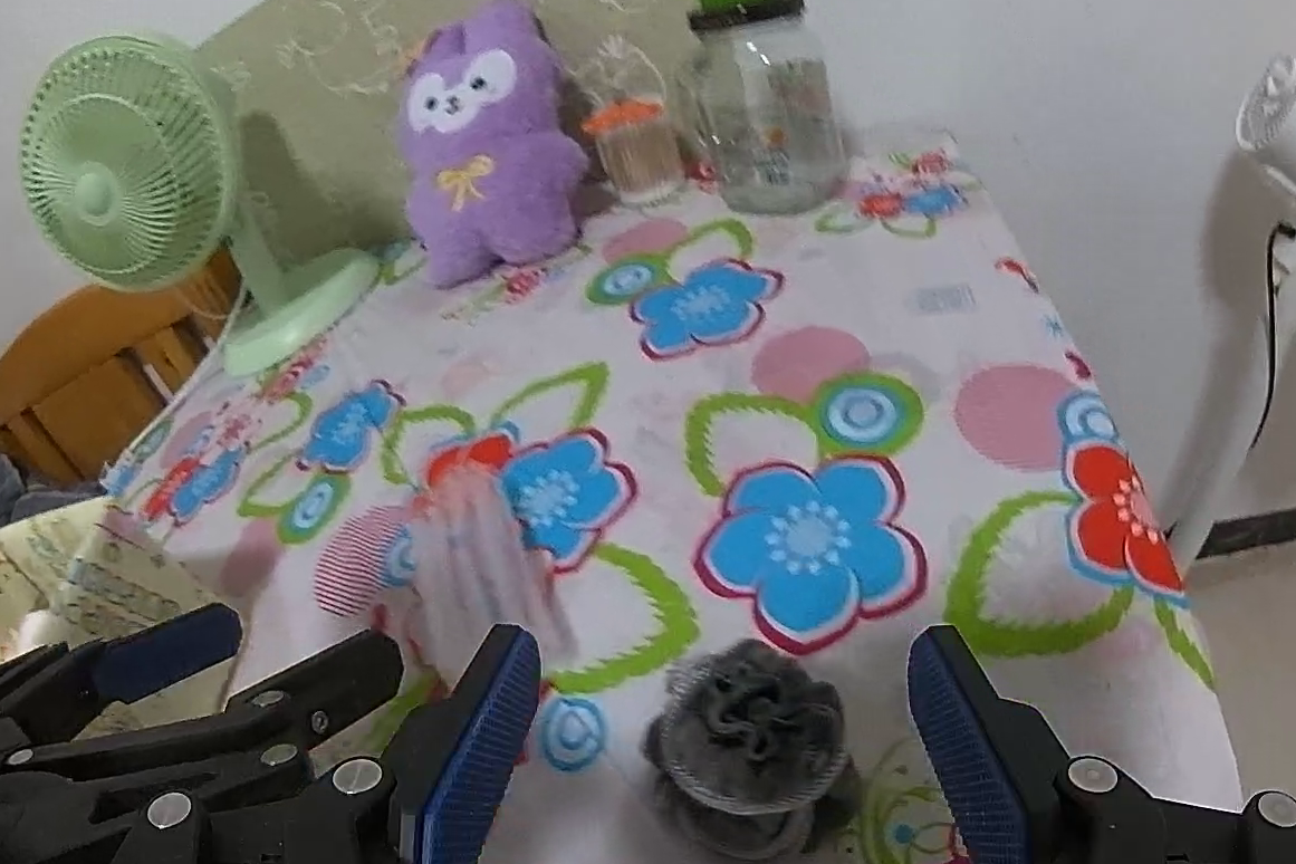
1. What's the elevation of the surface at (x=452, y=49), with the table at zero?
It's 15.8 cm up.
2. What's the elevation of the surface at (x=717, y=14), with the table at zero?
Its height is 13.7 cm.
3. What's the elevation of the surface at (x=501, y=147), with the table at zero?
It's 8.4 cm up.
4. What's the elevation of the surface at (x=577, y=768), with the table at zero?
Its height is 0.0 cm.
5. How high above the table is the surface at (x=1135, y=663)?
Its height is 0.0 cm.
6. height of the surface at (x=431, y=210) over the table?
It's 5.9 cm up.
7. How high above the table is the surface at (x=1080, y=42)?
Its height is 6.8 cm.
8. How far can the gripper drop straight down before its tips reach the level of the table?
The tips are 7.5 cm up.
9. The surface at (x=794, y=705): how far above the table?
It's 5.5 cm up.
